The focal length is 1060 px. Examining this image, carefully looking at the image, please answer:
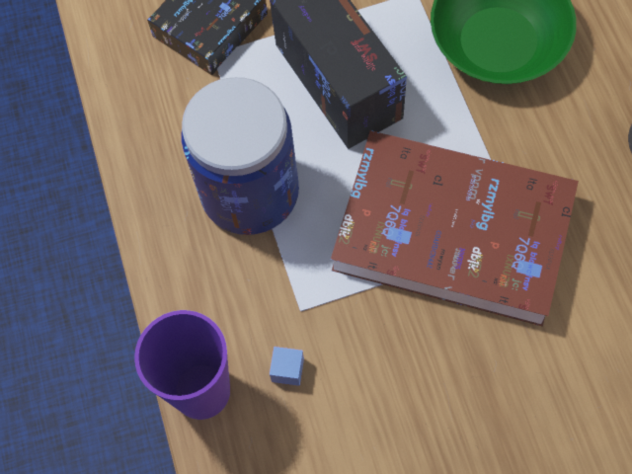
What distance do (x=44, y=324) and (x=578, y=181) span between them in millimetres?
945

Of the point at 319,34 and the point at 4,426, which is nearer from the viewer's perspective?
the point at 319,34

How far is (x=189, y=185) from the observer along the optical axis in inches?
37.54

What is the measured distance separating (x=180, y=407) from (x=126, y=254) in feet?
0.591

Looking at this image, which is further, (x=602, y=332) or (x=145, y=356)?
(x=602, y=332)

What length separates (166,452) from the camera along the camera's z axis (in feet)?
4.940

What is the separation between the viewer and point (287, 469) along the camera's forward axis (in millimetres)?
854

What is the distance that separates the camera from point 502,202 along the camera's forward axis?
0.901 meters

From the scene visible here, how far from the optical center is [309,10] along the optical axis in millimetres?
926

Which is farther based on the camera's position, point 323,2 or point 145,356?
point 323,2

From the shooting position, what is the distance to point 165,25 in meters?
0.984

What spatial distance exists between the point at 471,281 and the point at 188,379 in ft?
0.818

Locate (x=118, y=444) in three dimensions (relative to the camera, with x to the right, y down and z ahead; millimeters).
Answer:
(-284, 298, 1513)

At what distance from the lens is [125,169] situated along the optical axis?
0.962 meters

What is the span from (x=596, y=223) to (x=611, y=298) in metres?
0.070

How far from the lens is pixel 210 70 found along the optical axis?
0.987 meters

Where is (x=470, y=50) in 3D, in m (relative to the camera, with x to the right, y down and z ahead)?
(0.145, -0.175, 0.991)

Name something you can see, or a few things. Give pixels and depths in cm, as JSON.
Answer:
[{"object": "block", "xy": [286, 365], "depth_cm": 86.2}, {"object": "book", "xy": [455, 227], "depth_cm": 89.4}]
